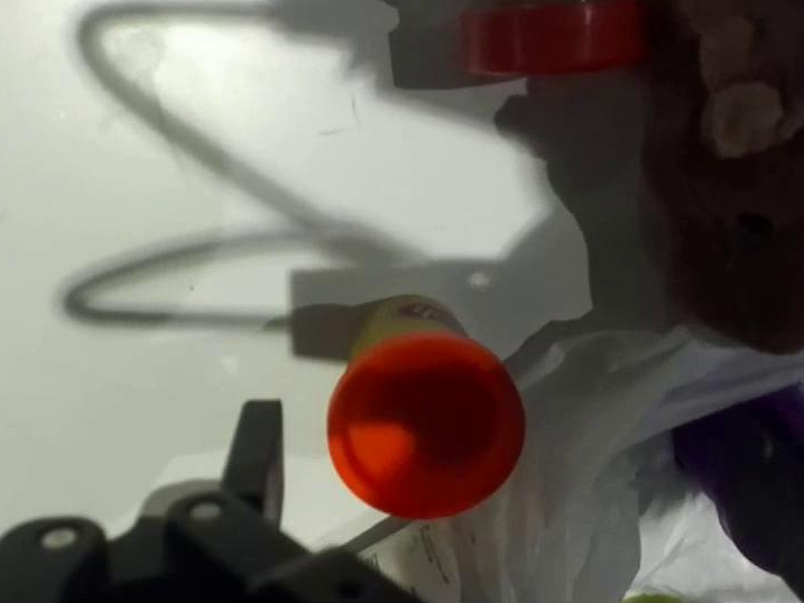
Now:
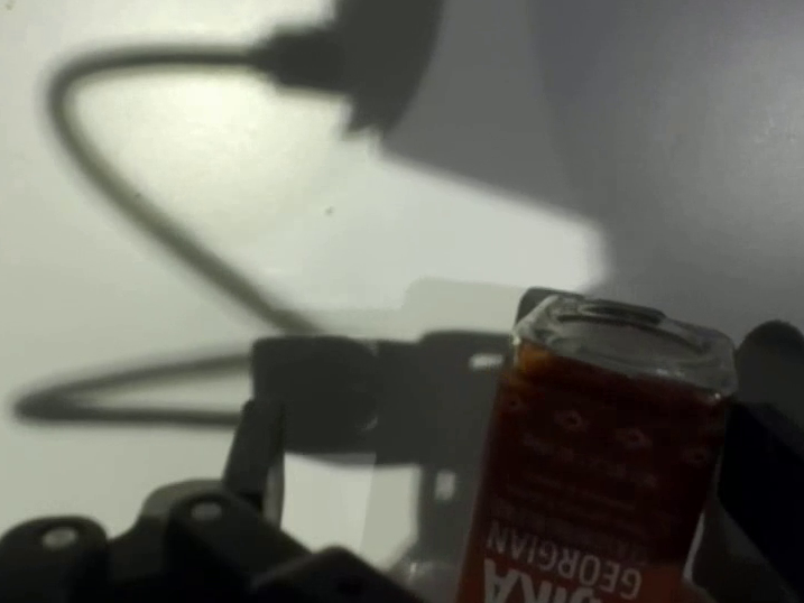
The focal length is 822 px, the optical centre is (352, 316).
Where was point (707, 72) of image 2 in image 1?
out of view
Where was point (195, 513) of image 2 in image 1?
on the gripper
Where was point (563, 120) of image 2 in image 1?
out of view
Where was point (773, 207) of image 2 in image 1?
out of view
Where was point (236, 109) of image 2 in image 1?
out of view
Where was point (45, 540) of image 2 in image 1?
on the gripper
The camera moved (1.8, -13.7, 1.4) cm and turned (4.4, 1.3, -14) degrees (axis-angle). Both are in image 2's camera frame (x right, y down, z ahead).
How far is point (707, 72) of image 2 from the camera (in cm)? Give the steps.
Same point in image 1: out of view, so can't triangulate
Depth ≈ 18.0 cm
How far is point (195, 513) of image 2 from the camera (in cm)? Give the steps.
Same point in image 1: it moves with the camera, so can't triangulate
Depth ≈ 11.4 cm
